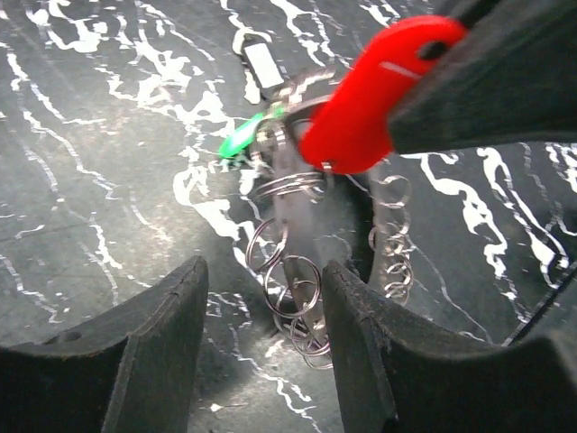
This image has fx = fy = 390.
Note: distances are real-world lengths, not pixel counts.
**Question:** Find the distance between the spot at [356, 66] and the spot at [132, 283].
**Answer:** Around 17.6 centimeters, point to point.

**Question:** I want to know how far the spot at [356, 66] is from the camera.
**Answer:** The spot at [356, 66] sits about 7.9 centimeters away.

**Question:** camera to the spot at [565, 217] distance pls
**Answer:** About 30.6 centimeters from the camera.

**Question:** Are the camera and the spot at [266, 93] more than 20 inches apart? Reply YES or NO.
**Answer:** NO

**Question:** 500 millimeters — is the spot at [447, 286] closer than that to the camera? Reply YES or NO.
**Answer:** YES

